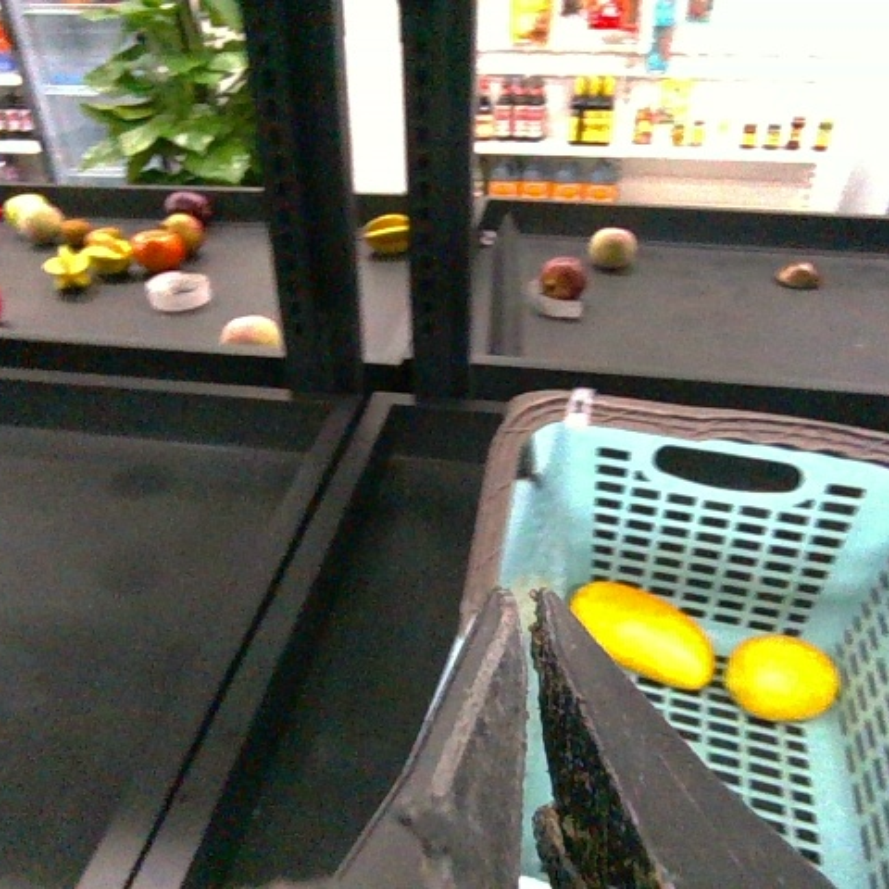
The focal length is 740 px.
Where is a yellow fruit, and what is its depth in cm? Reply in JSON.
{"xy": [651, 638], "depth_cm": 56.4}
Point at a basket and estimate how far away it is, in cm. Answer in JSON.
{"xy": [830, 536], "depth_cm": 55.4}
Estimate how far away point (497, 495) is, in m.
0.40
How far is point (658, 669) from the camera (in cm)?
56.0
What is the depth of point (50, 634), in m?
0.64
